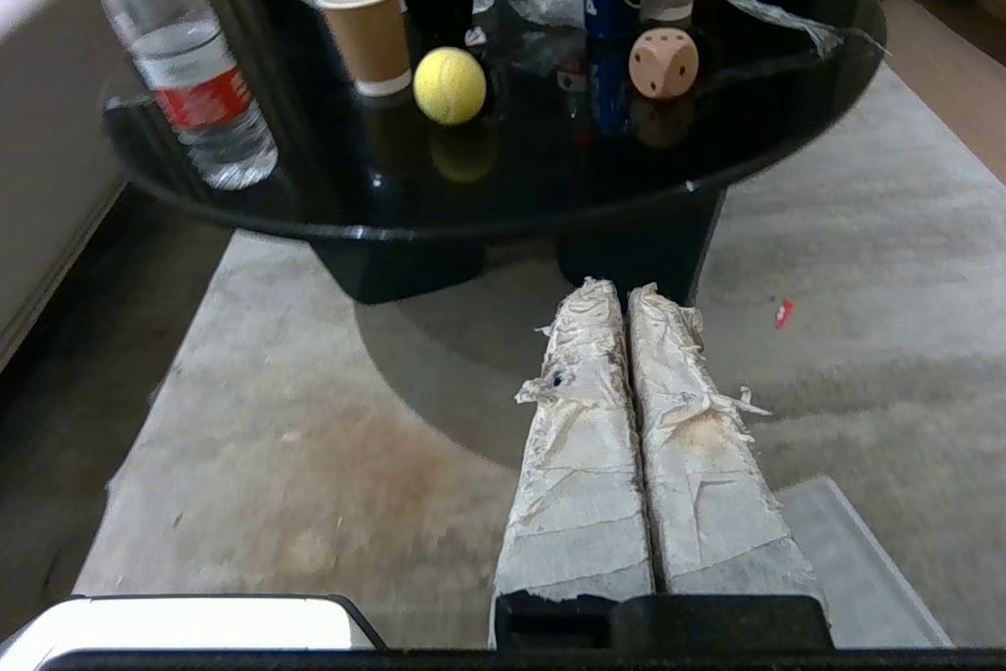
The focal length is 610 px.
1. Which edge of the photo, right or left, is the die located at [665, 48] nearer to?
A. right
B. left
A
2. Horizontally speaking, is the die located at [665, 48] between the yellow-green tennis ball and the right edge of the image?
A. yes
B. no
A
